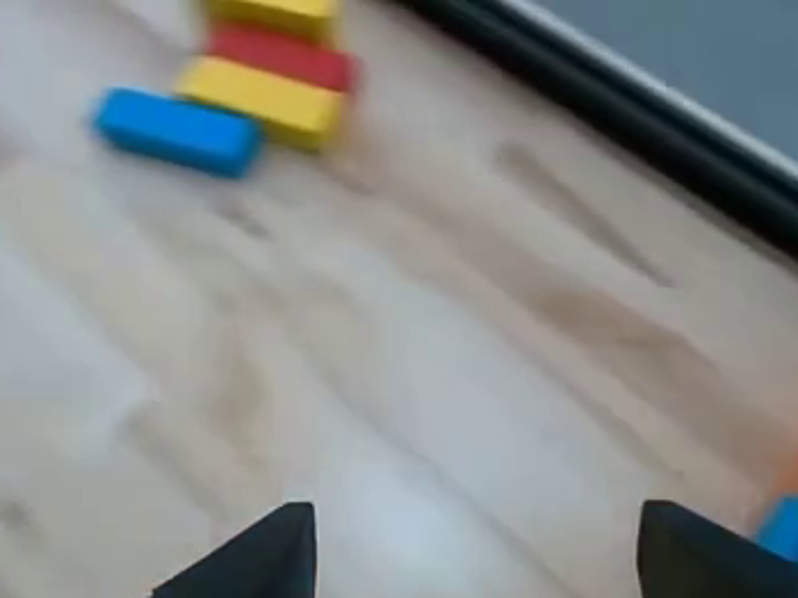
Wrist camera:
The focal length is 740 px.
| gripper line to the blue block at pixel column 197, row 135, vertical (wrist cam) | Up by 5 cm. |
| measured fingertip distance to the red block at pixel column 258, row 49 | 33 cm. |
| range to the blue block at pixel column 197, row 135 | 34 cm. |
